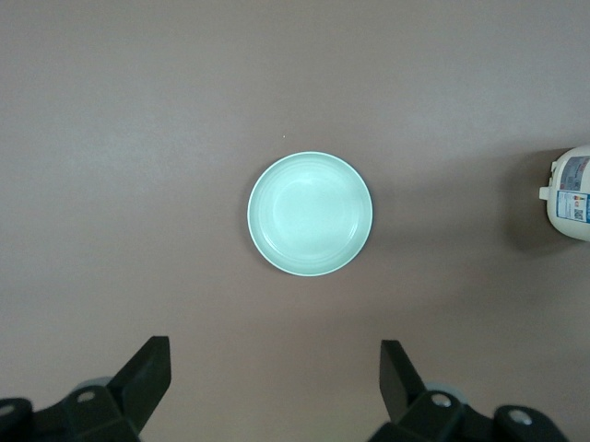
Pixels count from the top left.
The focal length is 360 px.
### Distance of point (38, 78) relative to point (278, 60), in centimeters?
~34.6 centimeters

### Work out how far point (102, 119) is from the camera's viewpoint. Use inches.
I'd say 20.5 inches.

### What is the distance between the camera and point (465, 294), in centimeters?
Approximately 56.6 centimeters.

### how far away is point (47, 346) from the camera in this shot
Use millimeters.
The depth is 575 millimeters.

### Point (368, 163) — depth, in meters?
About 0.535 meters from the camera.

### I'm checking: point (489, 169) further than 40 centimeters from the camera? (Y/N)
Y

